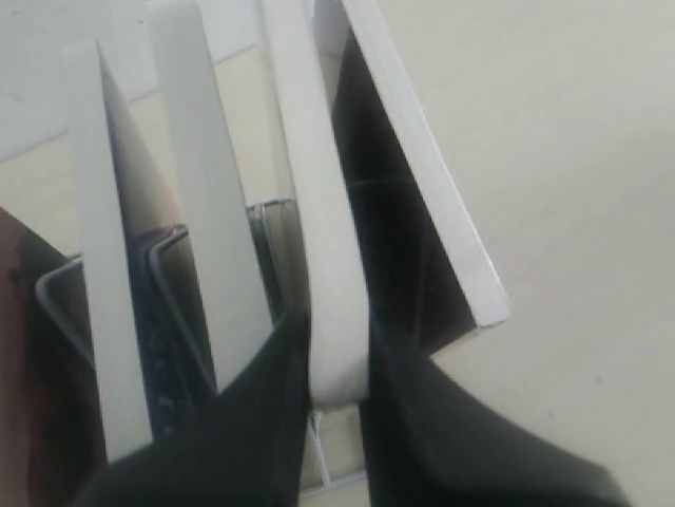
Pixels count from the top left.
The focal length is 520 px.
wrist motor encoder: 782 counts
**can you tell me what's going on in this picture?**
several slim, book-like items with pale edges stand in a thin wire rack on a light, cream-coloured surface. dark gripper fingers reach in from the bottom and close around the edge of one of them. the image is a bit blurry.

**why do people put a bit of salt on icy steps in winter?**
salt lowers the freezing point of water, so it helps melt the ice and makes the steps less slippery.

**Of the two, point column 319, row 303 and point column 534, row 105, which is closest to the camera?**
point column 319, row 303

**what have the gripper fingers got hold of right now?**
a slim, white-edged book-like item

**Report the depth value at point column 448, row 320.**
roughly 0.153 metres

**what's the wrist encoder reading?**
782 counts

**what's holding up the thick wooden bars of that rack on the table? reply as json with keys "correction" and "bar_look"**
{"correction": "the rack's bars aren't thick wood", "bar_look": "thin, wire-like metal"}

